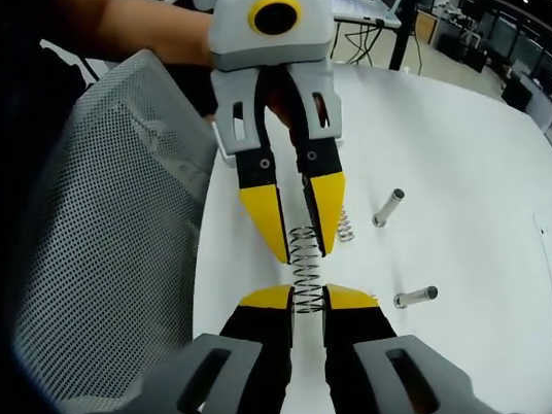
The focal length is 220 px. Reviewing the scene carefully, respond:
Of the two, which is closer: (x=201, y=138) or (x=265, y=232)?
(x=265, y=232)

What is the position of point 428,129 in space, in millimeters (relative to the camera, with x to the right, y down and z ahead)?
(272, -138, 304)

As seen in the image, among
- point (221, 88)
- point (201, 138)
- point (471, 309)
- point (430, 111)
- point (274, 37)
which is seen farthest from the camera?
point (430, 111)

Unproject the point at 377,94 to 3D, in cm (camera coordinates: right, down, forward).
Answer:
(19.9, -22.5, 36.0)

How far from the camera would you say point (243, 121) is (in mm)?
122

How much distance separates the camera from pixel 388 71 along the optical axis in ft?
1.383

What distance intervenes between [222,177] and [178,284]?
0.466 ft

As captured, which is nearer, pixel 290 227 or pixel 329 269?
pixel 329 269

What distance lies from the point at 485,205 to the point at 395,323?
0.238 m

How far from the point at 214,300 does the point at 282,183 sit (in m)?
0.152

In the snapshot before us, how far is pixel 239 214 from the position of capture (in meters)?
0.243

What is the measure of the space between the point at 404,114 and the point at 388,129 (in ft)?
0.231

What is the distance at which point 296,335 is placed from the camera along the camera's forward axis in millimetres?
173

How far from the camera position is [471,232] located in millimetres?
201

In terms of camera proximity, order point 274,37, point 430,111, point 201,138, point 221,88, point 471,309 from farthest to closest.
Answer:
point 430,111 → point 201,138 → point 471,309 → point 221,88 → point 274,37

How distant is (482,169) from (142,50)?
21.04 inches

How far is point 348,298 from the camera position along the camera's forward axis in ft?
0.294

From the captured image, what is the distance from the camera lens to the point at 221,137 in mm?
122

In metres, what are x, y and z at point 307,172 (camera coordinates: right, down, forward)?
(0.018, -0.020, 0.124)

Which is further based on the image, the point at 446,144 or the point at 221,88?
the point at 446,144

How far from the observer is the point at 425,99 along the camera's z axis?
35.6 centimetres

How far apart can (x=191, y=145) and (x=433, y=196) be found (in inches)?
13.06

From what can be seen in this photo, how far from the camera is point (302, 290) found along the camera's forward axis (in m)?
0.118
